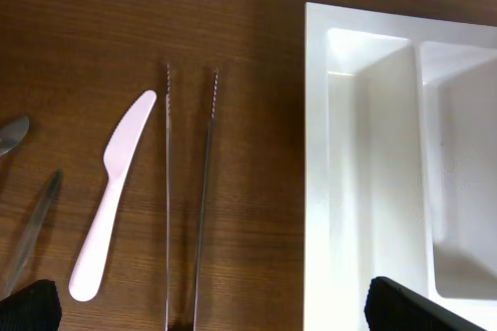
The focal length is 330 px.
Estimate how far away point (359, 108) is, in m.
0.293
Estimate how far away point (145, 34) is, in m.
0.285
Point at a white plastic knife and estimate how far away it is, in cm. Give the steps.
Position in the image: (124, 140)
Edges: (77, 300), (138, 98)
Size in the image = √((138 - 77)² + (300 - 98)²) = 211 px
Real size ≈ 16.4 cm
Distance from the camera = focal length × real size / size in the image = 330 × 16.4 / 211 = 25.6 cm
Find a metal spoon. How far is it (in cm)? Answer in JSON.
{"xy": [8, 138], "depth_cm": 25.5}
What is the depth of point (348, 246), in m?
0.272
